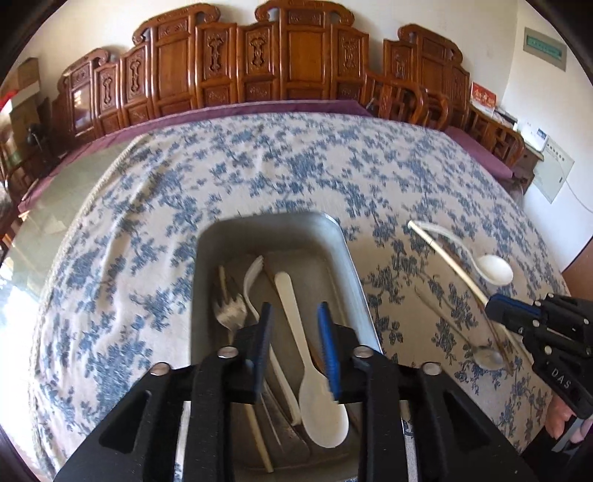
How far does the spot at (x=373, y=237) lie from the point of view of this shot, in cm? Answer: 26.2 cm.
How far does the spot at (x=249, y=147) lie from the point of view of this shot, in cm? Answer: 39.5 cm.
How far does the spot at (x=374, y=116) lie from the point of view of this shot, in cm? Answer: 93.1 cm.
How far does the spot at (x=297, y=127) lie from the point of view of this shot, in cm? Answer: 46.8 cm.
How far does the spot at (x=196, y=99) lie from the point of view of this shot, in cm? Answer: 92.3 cm.
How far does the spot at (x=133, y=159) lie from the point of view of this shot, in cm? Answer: 38.1 cm.
